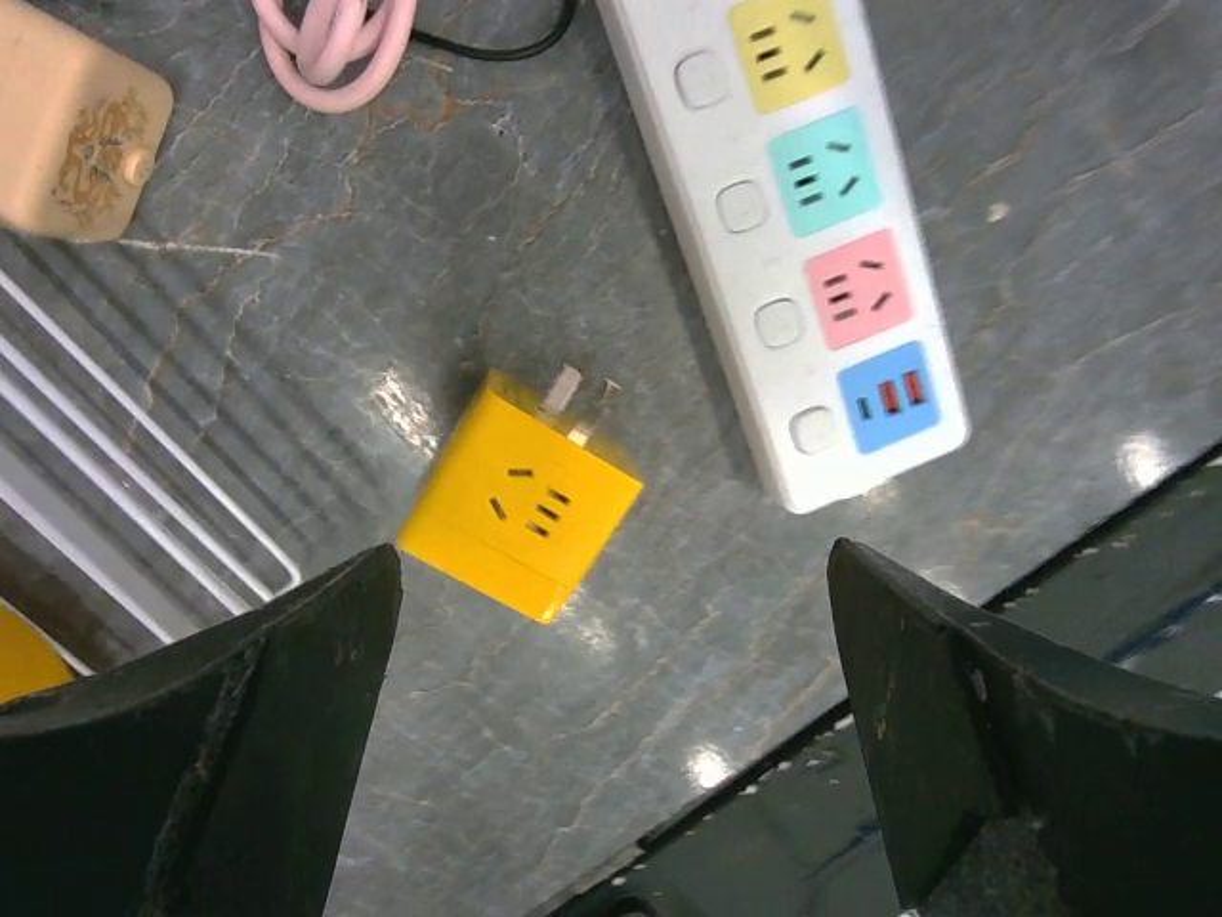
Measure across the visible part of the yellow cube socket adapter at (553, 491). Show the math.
True size ≈ 5.9 cm
Edges: (452, 437), (617, 525)
Size in the image = √((617 - 452)² + (525 - 437)²) = 187 px
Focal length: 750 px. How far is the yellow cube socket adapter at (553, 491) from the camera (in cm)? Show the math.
Depth = focal length · true size / size in the image = 750 · 5.9 / 187 = 23.7 cm
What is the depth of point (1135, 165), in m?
0.299
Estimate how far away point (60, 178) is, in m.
0.205
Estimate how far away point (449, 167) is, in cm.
26.4
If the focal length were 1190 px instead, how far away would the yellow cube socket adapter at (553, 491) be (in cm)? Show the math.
Depth = focal length · true size / size in the image = 1190 · 5.9 / 187 = 37.5 cm
